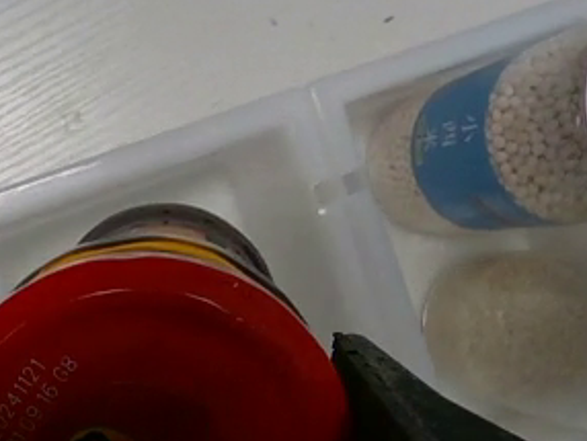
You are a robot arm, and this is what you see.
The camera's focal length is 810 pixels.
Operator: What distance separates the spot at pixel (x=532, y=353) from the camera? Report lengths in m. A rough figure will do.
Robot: 0.30
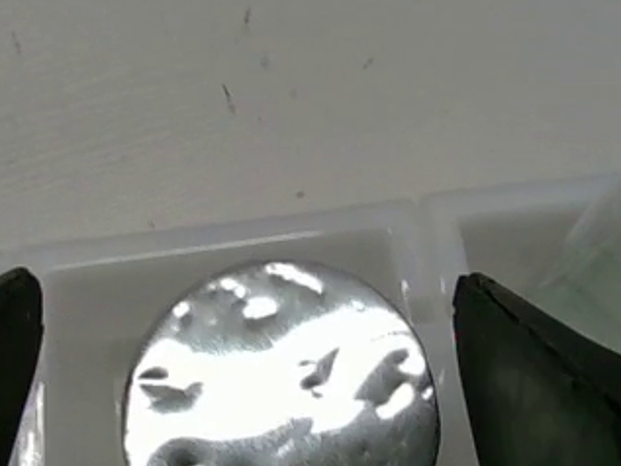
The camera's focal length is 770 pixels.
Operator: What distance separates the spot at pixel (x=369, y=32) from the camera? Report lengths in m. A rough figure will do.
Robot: 0.34
